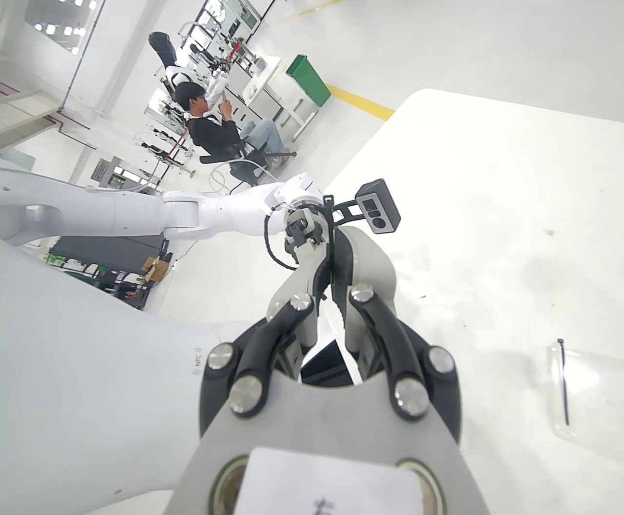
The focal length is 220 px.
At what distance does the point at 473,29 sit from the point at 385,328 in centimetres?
230.3

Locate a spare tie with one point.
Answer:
[564,386]

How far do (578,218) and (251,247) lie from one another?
7.825ft

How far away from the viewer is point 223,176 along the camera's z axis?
3.544 metres

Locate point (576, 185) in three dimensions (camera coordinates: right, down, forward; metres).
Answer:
(0.370, -0.083, 0.328)

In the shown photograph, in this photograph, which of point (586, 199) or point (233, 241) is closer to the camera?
point (586, 199)

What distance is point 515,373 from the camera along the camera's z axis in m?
0.292

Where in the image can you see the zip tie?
[333,244]

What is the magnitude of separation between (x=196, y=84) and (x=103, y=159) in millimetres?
4921

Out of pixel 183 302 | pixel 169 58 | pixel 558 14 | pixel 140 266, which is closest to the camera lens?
pixel 558 14

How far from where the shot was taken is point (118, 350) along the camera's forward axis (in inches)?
10.31

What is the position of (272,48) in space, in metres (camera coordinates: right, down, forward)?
(-1.173, -3.854, 4.357)

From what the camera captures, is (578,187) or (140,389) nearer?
(140,389)

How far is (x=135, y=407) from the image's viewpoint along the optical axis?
0.806 ft

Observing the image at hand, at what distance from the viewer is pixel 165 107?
180.88 inches

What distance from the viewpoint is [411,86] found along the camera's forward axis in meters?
1.683

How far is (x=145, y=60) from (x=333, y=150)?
5.462 m

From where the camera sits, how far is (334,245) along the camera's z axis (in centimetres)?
12.0

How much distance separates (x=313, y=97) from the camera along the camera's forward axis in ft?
8.041
